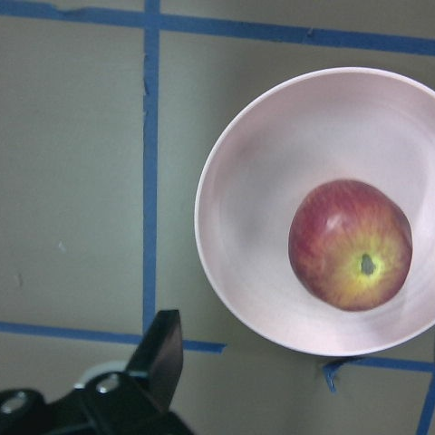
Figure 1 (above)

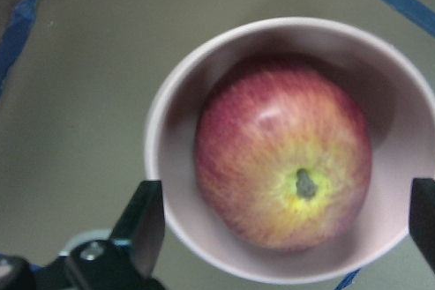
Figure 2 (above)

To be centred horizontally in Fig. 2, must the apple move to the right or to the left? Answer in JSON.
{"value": "left"}

